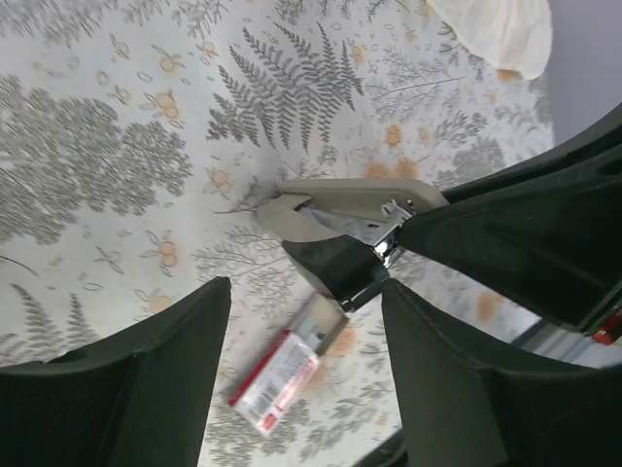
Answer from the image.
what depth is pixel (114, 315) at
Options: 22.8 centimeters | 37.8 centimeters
22.8 centimeters
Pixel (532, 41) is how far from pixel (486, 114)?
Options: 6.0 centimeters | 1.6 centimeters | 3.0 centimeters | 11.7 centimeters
11.7 centimeters
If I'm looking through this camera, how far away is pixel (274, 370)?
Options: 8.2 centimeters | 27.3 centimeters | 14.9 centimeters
27.3 centimeters
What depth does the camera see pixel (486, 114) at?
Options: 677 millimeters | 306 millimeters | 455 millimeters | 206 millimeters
455 millimeters
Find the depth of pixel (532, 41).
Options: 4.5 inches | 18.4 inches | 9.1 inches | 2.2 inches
18.4 inches
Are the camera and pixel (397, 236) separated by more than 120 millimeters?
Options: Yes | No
Yes
